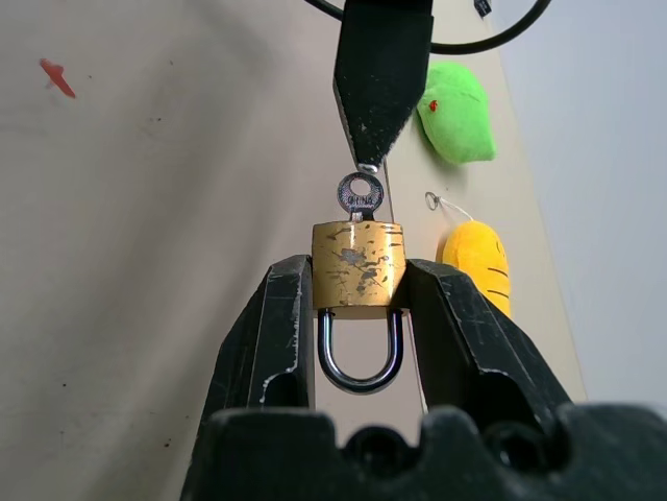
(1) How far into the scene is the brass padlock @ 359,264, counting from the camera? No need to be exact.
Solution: Approximately 10cm.
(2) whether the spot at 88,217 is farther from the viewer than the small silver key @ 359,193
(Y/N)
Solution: Y
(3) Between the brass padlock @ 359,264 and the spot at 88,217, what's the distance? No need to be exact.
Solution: The distance is about 10cm.
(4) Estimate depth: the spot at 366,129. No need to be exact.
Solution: The camera is 12cm from the spot at 366,129.
